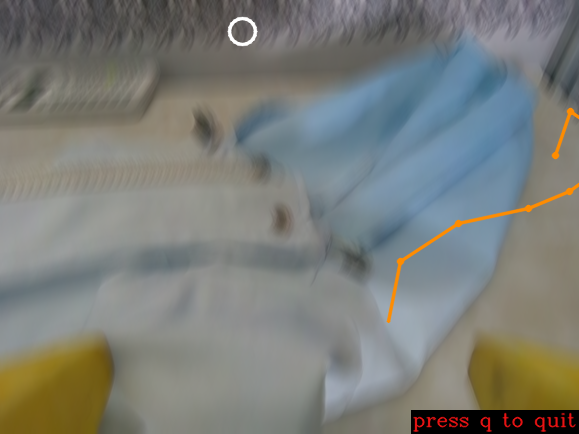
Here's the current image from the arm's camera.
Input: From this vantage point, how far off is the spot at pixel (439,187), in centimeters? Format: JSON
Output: {"answer_cm": 23.2}
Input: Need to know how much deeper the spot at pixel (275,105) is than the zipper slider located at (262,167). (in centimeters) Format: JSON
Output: {"answer_cm": 10.1}
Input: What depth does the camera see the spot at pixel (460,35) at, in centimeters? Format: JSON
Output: {"answer_cm": 40.4}
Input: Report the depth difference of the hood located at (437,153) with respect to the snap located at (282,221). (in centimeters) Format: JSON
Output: {"answer_cm": 6.3}
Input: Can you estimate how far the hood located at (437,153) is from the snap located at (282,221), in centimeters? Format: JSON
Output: {"answer_cm": 12.6}
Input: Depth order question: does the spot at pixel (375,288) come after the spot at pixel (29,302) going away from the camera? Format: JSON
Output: {"answer": true}
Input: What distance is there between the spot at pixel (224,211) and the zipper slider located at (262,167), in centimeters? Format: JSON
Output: {"answer_cm": 4.7}
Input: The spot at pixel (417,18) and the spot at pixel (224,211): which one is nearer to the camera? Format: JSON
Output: {"answer": "spot at pixel (224,211)"}
